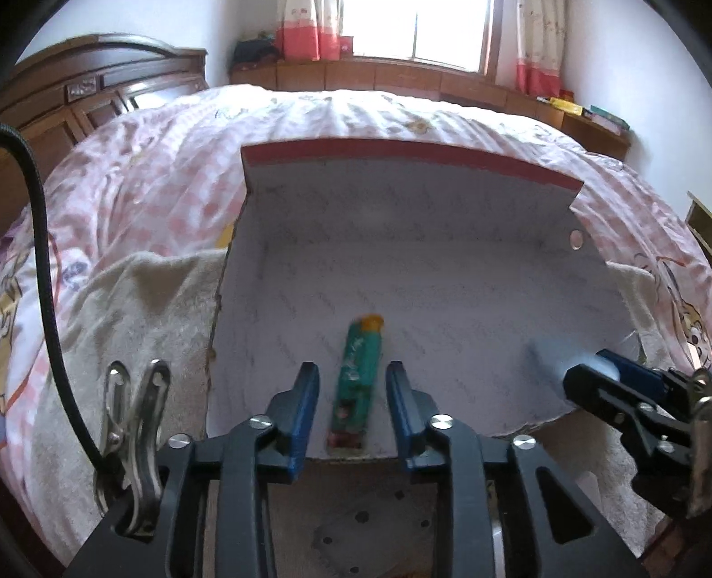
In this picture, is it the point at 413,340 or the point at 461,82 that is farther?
the point at 461,82

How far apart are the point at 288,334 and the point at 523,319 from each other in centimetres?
17.4

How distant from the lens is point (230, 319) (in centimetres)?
13.8

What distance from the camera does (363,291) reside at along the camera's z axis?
0.196 metres

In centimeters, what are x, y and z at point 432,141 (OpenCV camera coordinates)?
(5.0, -9.7, 15.8)

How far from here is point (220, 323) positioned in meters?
0.123

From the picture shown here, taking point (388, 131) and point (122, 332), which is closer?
point (122, 332)

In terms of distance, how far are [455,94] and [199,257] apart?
2382mm

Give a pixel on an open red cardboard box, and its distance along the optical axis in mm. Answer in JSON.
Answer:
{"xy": [400, 152], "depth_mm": 162}

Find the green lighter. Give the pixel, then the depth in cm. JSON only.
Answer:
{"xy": [357, 379], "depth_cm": 14.5}

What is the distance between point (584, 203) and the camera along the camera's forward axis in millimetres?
295

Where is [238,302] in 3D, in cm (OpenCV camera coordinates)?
(-6.8, 0.8, 15.1)

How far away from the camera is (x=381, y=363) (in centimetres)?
16.4

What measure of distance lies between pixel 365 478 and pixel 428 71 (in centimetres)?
242.8

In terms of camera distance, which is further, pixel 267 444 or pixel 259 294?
pixel 259 294

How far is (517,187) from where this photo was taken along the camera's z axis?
18.3 centimetres

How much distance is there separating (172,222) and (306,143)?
18.9 centimetres

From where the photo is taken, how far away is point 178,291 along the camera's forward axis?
19.2cm

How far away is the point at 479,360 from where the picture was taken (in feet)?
0.543
